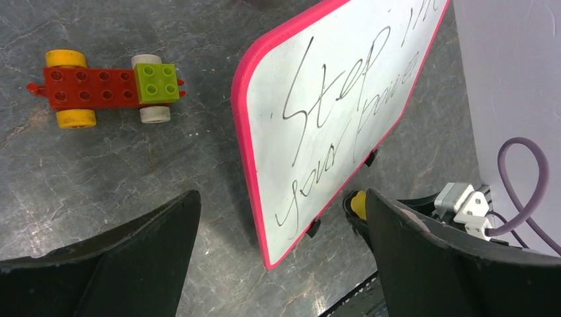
- Does the ray from the fingers go within 2 cm of the whiteboard at <328, 70>? Answer in JSON.
- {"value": false}
- How far must the arm move sideways so the gripper is aligned with the toy block car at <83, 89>, in centimetres? No need to be exact. Answer in JSON. Positive means right.
- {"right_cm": -16}
- What distance separates the whiteboard at <328, 70> from the camera, in centimetres? No need to be exact. Answer in JSON.
- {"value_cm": 19}
